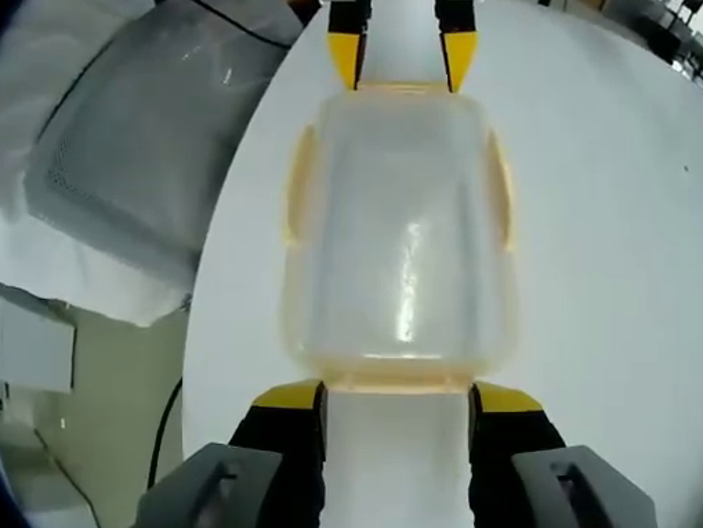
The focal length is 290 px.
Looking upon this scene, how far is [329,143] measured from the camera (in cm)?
24.1

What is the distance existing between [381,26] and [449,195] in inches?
12.65

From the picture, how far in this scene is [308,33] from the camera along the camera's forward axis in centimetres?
34.2

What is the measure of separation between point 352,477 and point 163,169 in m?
0.294

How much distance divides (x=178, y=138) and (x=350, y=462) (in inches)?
12.49

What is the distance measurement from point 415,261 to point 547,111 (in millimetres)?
241

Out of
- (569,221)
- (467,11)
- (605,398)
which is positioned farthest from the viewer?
(569,221)

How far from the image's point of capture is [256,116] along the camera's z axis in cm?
27.9

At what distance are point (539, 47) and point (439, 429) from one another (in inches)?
19.92

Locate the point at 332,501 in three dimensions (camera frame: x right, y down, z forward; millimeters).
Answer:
(-20, 162, 152)

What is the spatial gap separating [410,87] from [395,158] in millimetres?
105

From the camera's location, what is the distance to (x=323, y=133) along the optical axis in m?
0.249

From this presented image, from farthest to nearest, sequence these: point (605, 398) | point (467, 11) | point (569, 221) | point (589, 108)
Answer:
1. point (589, 108)
2. point (569, 221)
3. point (605, 398)
4. point (467, 11)

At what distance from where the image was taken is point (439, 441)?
15.7 centimetres

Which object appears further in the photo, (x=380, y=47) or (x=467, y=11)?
(x=380, y=47)

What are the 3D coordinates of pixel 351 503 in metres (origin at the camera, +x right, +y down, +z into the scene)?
(-0.007, 0.163, 0.150)

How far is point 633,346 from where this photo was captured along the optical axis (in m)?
0.147

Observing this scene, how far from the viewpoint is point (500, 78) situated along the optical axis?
25.9 centimetres

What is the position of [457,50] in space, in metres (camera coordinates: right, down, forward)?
(0.059, -0.129, 0.132)

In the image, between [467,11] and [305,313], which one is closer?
[467,11]

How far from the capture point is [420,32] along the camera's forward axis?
0.308m

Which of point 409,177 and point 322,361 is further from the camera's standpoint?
point 409,177

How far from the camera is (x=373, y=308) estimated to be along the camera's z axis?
18.0 centimetres
